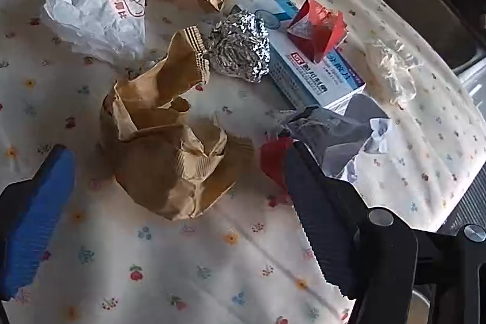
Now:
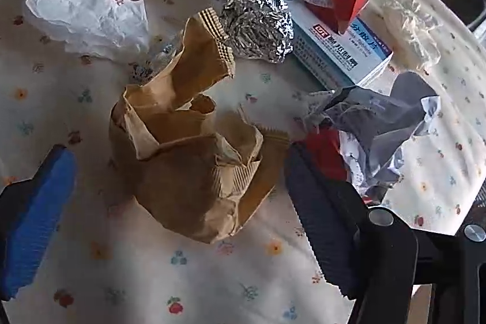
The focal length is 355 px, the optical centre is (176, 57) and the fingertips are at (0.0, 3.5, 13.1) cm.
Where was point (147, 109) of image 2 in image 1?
[133, 103]
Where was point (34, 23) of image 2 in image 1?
[49, 24]
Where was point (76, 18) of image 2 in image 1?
[84, 25]
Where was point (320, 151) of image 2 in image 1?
[277, 155]
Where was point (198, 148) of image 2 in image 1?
[169, 136]
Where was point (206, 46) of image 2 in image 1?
[188, 58]
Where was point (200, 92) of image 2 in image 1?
[179, 95]
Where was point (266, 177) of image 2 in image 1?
[229, 174]
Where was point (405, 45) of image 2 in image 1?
[381, 81]
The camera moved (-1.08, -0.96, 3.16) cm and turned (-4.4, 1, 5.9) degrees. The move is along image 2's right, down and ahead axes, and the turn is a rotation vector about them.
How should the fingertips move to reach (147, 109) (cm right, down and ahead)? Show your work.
Match in image 1: (133, 103)
Lens distortion: small
Corrected for the turn = (133, 103) rotated by (4.4, -1, -5.9) degrees = (131, 80)
Shift in y = 80 - 109 = -29 px
Pixels from centre = 80 - 57 = 23 px
Depth = (focal length * move down - pixels from centre * move ahead) / shift = (355 * (-0.96) - 23 * 3.16) / (-29) = (-340.8 - 72.68) / (-29) = -413.48 / (-29) = 14.3 cm
Right of the camera = (x - centre x) * depth / focal length = (147 - 176) * 14.3 / 355 = -1.2 cm
Down from the camera = (y - centre y) * depth / focal length = (109 - 57) * 14.3 / 355 = 2.1 cm
From the fingertips = (right, down, depth) - fingertips = (-1.2, 2.1, 14.3) - (0.0, 3.5, 13.1) = (-1.2, -1.4, 1.2) cm
Would closing now pinch that exact spot? no
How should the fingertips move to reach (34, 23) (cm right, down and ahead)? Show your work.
Match in image 1: (49, 24)
Lens distortion: too large to triangulate
Estimated depth: about 16.6 cm
Right of the camera: about -7.1 cm
Down from the camera: about -1.7 cm
From the fingertips = (right, down, depth) - fingertips = (-7.1, -1.7, 16.6) - (0.0, 3.5, 13.1) = (-7.1, -5.2, 3.5) cm
Would closing now pinch that exact spot? no
